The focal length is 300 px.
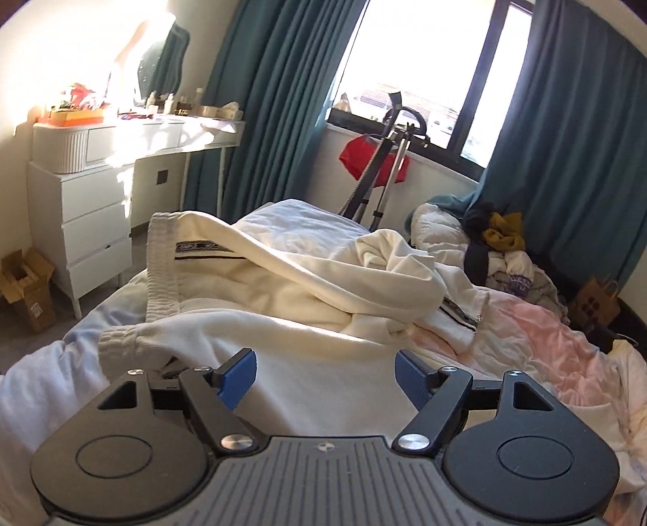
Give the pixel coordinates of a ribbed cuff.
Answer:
(125, 344)

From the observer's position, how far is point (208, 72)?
1.48m

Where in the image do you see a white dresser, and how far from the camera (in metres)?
(89,227), 0.863 metres

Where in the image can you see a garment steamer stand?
[369,171]

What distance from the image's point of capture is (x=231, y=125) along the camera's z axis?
1.43 meters

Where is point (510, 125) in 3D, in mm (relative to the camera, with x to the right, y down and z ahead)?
(957, -818, 1212)

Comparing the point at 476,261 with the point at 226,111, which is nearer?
the point at 476,261

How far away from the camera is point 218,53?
1.45 meters

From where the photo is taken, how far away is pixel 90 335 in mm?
248

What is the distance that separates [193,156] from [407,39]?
1.58 m

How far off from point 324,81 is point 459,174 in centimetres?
94.5

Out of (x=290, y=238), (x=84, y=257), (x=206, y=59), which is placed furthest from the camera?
(x=206, y=59)

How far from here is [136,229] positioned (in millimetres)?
1607

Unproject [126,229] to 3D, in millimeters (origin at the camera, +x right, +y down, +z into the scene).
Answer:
(-858, -225, 1075)

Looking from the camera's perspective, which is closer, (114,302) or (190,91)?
(114,302)

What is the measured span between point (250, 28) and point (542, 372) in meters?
2.20

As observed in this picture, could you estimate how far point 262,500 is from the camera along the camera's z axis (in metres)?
0.04

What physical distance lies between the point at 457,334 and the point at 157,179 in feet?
6.06

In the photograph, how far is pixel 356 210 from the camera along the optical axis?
1.08 m

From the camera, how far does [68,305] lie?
0.99 m
